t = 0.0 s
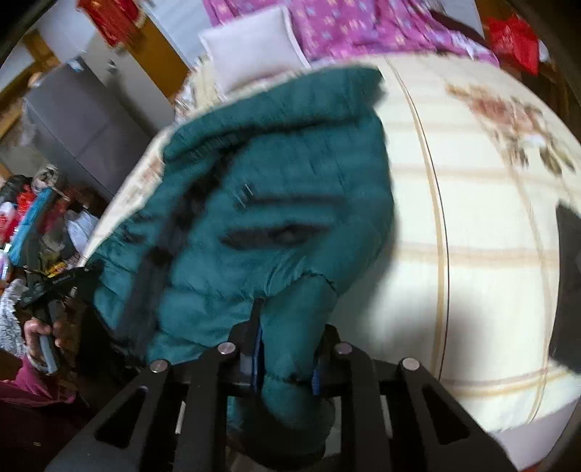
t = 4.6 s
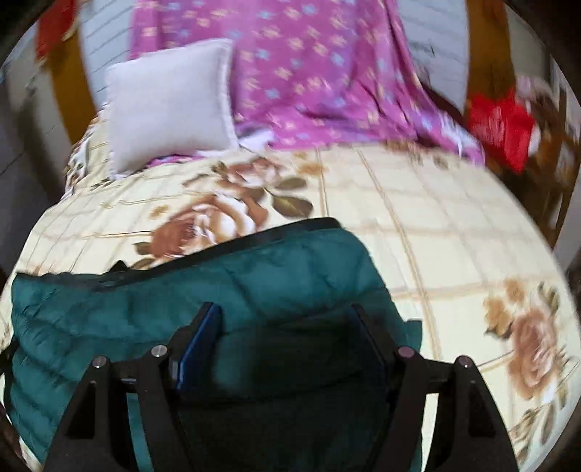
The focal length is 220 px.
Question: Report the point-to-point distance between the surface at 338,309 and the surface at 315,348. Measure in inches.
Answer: 1.2 in.

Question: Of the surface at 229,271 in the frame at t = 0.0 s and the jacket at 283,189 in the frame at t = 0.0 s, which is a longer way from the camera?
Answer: The jacket at 283,189 in the frame at t = 0.0 s.

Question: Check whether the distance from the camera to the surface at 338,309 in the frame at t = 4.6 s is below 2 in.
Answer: Nope.

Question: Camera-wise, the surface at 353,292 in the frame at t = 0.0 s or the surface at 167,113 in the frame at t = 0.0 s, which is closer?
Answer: The surface at 353,292 in the frame at t = 0.0 s.

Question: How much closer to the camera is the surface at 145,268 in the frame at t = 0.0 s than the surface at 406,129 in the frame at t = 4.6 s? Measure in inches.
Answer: 12.6 in.

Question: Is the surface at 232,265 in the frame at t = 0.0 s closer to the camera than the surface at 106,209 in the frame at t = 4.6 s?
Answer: Yep.

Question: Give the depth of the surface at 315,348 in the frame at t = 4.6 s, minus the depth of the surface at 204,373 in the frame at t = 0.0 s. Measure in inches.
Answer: 2.0 in.

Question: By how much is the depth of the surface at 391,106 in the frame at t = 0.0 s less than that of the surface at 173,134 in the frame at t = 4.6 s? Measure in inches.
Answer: 8.9 in.

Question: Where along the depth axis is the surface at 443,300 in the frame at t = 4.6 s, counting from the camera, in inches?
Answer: 7.4 in.

